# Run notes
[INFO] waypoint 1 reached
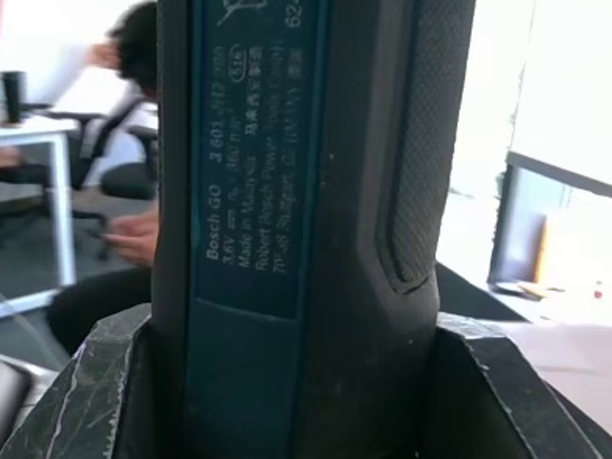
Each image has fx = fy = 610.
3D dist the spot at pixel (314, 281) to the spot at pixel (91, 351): 3.0 cm
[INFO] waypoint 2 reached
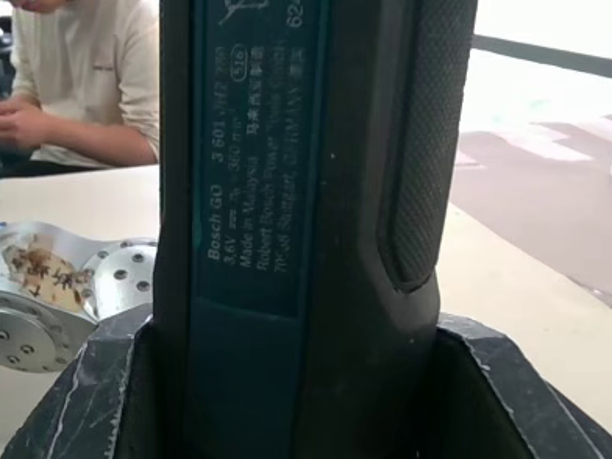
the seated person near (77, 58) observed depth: 115.2 cm
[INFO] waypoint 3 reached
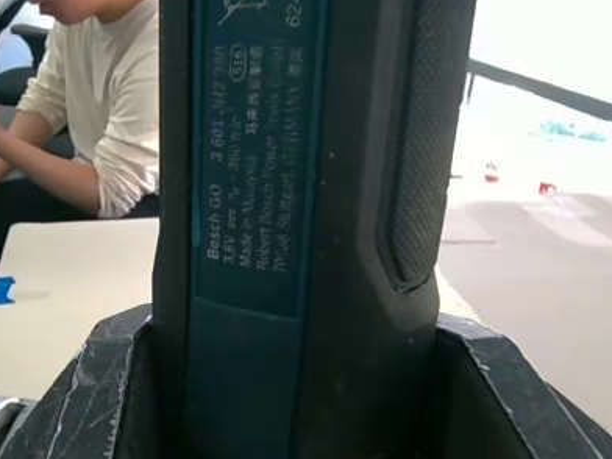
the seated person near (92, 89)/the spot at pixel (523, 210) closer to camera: the spot at pixel (523, 210)
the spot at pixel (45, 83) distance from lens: 123.1 cm
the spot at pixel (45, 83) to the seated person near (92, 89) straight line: 15.9 cm
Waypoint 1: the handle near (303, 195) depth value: 6.4 cm
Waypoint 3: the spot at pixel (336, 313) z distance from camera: 6.8 cm
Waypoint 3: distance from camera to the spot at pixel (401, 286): 7.1 cm
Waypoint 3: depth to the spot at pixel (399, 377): 7.6 cm
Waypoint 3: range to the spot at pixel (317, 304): 6.8 cm
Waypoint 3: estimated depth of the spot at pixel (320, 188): 6.4 cm
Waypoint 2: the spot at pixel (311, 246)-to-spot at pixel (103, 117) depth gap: 110.1 cm
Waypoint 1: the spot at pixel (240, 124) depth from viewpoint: 6.4 cm
